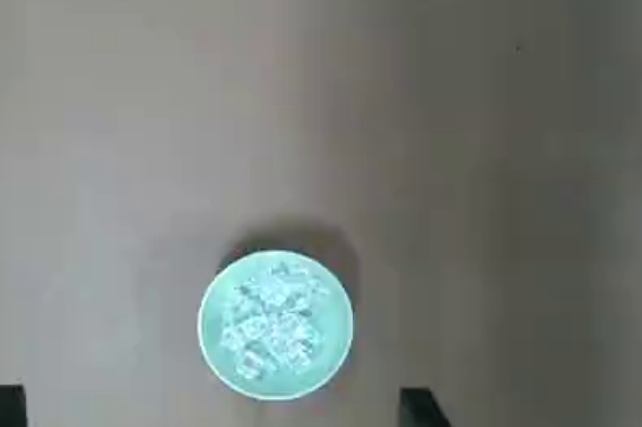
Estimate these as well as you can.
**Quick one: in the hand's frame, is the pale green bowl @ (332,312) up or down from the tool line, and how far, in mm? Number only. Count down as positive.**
110

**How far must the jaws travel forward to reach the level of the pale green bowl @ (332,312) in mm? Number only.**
405

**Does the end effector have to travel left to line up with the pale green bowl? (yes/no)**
no

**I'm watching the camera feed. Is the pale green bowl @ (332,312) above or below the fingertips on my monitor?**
above

